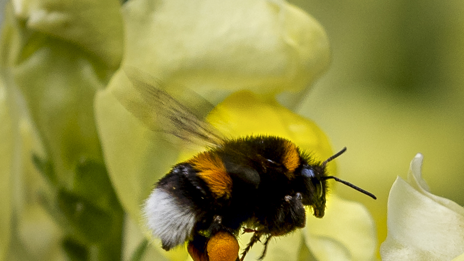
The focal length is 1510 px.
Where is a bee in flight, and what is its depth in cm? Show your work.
Pixel: (228, 186)
Edge pixels: (121, 101), (294, 229)
Size in the image = sqrt((294 - 121)^2 + (229 - 101)^2) = 215 px
Physical size ≈ 2.1 cm
Depth = focal length * physical size / size in the image = 1510 * 2.1 / 215 = 14.7 cm
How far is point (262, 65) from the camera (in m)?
0.16
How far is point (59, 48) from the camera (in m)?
0.16
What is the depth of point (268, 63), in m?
0.16
